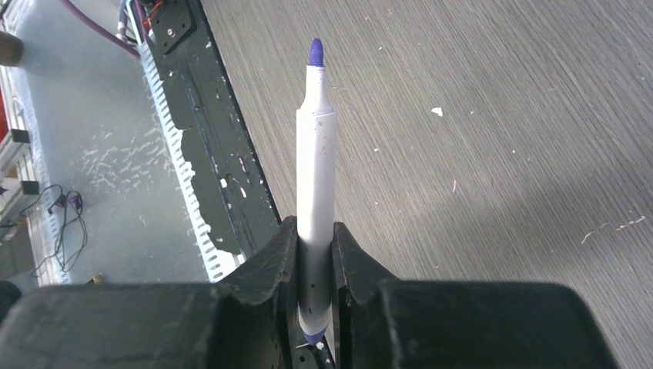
The estimated depth of the black rail @ (200, 115) from the camera is 424 millimeters.
The estimated depth of pixel (276, 179) from the camera is 367 millimeters.
The estimated depth of the white pen @ (316, 177) from the camera is 99 millimeters.
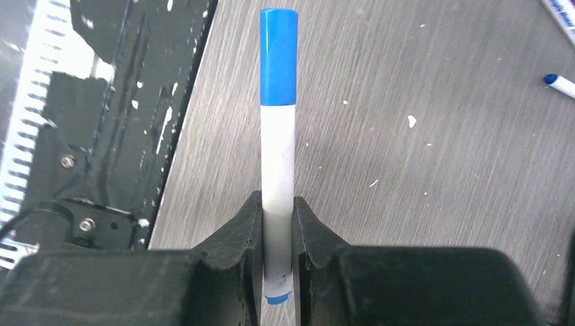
The estimated depth of the white pen @ (278, 163) from the camera is 108 millimeters.
The estimated depth of pixel (143, 231) from the camera is 255 millimeters.
The estimated depth of the satin blue plastic cap @ (279, 58) from the camera is 95 millimeters.
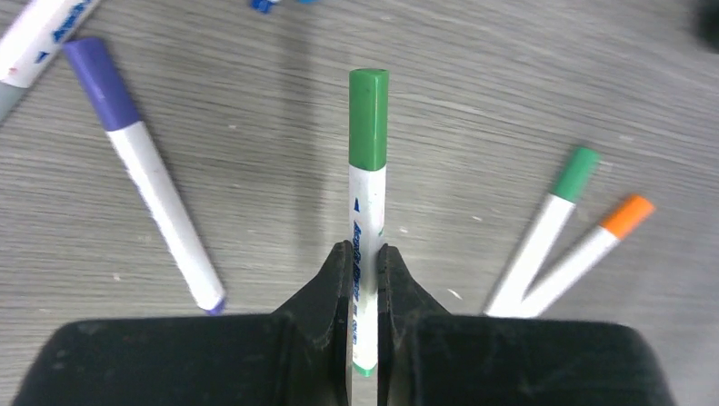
The estimated depth of the green-capped pen @ (550, 222) from the camera is 226 millimeters.
The estimated depth of the orange-capped pen @ (592, 248) from the camera is 245 millimeters.
The estimated depth of the purple-capped pen @ (149, 183) from the camera is 155 millimeters.
